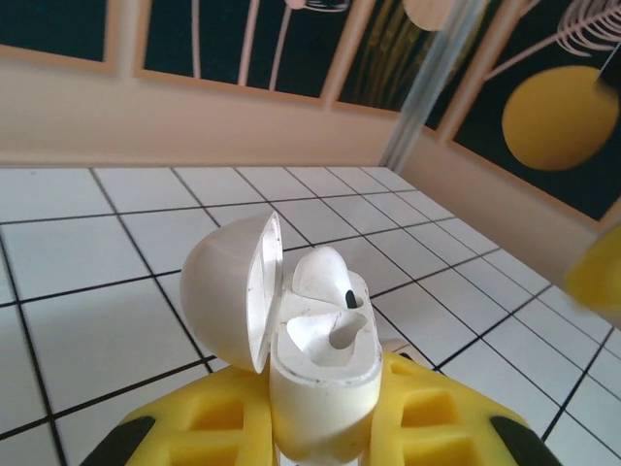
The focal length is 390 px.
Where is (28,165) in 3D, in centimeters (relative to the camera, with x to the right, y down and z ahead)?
(-33.3, -8.3, 45.1)

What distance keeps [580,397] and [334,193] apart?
41.7 cm

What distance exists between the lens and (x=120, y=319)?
0.297 meters

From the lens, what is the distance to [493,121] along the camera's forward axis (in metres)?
0.746

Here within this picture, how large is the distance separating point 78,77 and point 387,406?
50.2cm

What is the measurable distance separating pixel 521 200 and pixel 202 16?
627mm

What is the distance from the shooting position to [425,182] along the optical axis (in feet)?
2.830

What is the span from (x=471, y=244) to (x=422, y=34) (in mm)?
417

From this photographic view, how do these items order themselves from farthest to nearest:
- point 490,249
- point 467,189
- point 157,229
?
point 467,189
point 490,249
point 157,229

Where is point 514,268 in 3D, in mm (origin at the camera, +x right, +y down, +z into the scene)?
(346, 56, 640)

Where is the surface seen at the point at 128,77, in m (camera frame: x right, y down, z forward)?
(-0.219, -0.192, 0.462)

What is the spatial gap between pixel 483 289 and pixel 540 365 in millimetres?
128

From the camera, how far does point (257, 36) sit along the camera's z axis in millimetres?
535

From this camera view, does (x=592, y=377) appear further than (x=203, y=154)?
No

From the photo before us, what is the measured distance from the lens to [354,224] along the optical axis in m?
0.570

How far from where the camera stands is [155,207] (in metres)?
0.433

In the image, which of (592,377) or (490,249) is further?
(490,249)

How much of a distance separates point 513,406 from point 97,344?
0.371m

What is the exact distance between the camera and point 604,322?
1.919 ft

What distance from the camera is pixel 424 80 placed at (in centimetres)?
81.1

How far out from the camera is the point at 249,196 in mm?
530

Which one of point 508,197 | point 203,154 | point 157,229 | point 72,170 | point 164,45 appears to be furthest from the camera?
point 508,197

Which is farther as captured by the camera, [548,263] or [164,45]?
[548,263]
